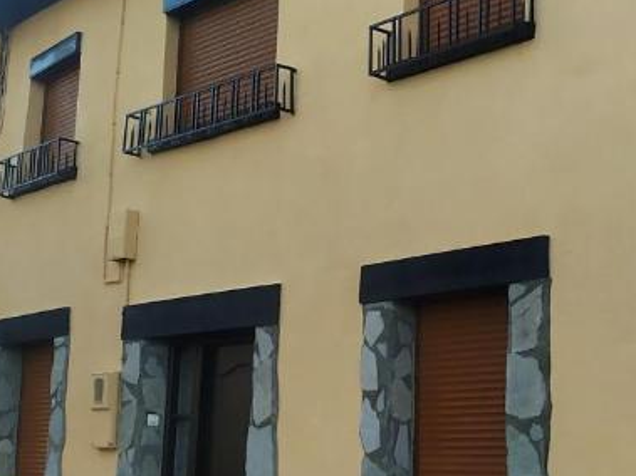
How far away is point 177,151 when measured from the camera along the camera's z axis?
8.77 meters

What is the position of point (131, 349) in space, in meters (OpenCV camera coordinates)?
(-1.33, 0.80, 8.80)

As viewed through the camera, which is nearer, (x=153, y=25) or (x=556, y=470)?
(x=556, y=470)

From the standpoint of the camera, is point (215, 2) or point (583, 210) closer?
point (583, 210)

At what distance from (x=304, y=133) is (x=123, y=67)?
2499 millimetres

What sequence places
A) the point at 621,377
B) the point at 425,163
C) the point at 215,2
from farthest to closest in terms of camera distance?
the point at 215,2
the point at 425,163
the point at 621,377

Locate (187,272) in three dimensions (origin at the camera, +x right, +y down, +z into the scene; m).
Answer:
(-0.90, 0.24, 8.48)

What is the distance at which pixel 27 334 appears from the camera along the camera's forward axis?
10078 mm

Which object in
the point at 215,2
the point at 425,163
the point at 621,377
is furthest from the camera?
the point at 215,2

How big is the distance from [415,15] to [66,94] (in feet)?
14.7

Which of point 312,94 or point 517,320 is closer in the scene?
point 517,320

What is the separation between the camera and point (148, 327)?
8677 millimetres

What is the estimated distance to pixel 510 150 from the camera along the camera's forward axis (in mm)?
6268

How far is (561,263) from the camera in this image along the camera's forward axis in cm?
590

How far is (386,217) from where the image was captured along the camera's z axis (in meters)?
6.91

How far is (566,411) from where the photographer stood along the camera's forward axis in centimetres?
574

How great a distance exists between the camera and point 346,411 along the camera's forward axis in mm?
6962

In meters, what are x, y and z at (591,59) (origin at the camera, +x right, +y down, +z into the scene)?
(1.36, -0.89, 5.95)

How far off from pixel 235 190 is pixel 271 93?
27.1 inches

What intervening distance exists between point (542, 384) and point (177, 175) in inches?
147

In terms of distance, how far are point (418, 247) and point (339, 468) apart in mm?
1387

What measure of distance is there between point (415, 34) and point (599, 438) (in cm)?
269

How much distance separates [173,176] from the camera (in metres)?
8.76
